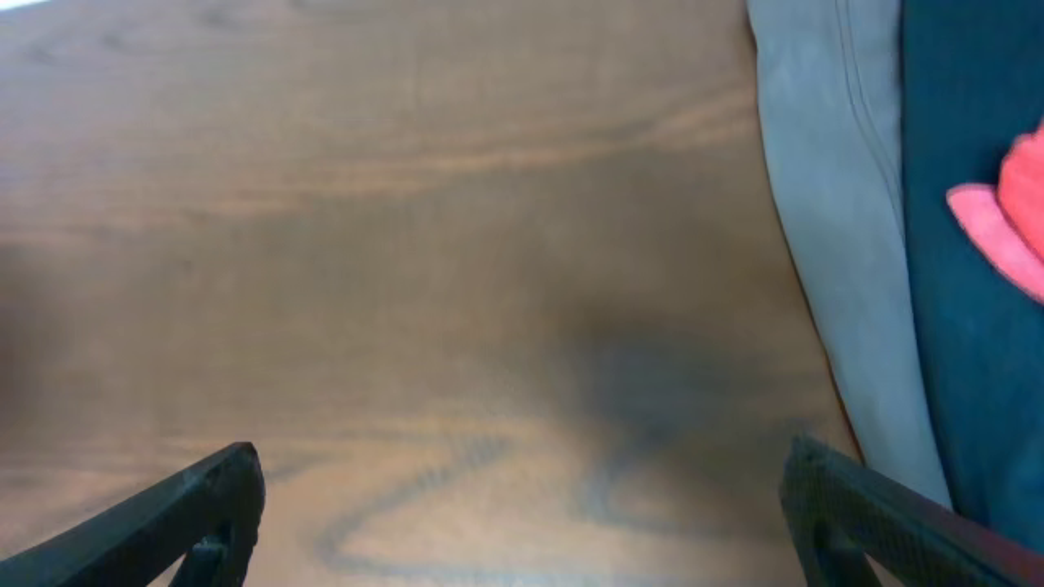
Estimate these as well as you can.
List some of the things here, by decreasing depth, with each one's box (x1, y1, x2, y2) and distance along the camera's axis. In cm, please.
dark blue cloth: [902, 0, 1044, 551]; 29.0 cm
red cloth: [948, 130, 1044, 303]; 23.1 cm

